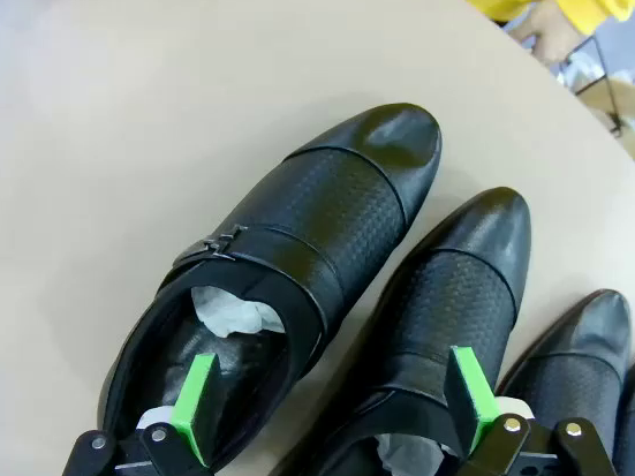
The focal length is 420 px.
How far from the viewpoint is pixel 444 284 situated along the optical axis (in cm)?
22.3

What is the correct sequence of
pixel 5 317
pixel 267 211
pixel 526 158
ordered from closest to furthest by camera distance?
pixel 267 211 → pixel 5 317 → pixel 526 158

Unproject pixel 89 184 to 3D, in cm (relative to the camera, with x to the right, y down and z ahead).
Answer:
(-15.3, -3.6, 25.1)

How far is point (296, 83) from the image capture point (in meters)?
0.280

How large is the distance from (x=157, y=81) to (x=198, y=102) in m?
0.037

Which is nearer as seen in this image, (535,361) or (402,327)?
(402,327)

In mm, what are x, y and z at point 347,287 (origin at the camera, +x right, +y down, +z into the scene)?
(14, 24, 198)

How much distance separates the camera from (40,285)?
9.29 inches

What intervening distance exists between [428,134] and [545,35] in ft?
1.182

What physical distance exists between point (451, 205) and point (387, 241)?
8.1 cm

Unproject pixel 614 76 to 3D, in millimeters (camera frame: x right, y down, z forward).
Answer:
(924, -509, 1005)

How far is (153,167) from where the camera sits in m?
0.258

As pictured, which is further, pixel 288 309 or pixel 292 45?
pixel 292 45

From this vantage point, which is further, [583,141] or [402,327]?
[583,141]

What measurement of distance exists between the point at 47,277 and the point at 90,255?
0.118ft

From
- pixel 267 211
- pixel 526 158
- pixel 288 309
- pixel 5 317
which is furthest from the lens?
pixel 526 158

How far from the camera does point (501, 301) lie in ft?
0.734

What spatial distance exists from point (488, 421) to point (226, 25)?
0.983 ft

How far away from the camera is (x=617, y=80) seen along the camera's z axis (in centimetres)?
99.3

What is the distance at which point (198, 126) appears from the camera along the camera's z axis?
0.874 feet

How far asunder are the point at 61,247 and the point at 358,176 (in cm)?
19.6

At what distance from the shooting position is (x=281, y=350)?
0.583 ft

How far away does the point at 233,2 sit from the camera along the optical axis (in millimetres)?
285
